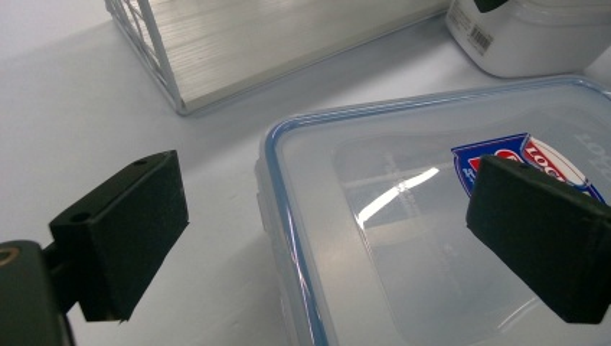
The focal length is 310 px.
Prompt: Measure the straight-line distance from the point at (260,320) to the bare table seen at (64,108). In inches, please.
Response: Around 8.2 inches.

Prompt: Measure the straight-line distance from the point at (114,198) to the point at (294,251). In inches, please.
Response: Around 2.3 inches.

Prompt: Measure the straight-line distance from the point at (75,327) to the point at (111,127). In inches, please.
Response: Around 5.1 inches.

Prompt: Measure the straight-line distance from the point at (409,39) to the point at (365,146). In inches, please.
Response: Around 8.9 inches.

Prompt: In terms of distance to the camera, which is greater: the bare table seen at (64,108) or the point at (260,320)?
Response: It would be the bare table seen at (64,108).

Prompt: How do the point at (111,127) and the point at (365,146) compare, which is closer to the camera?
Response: The point at (365,146) is in front.

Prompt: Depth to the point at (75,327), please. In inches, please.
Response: Roughly 5.8 inches.

